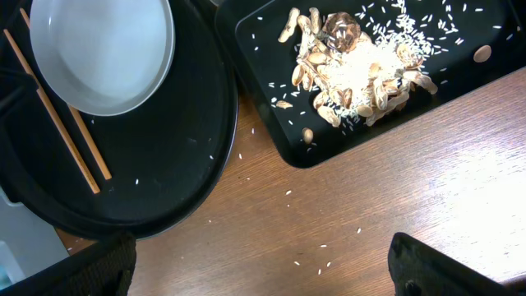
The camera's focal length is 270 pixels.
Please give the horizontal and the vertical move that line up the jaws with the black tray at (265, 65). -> 0.2 inches to the right, 1.2 inches up
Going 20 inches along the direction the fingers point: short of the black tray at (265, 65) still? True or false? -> false
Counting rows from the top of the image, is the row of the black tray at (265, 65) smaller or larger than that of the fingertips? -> smaller
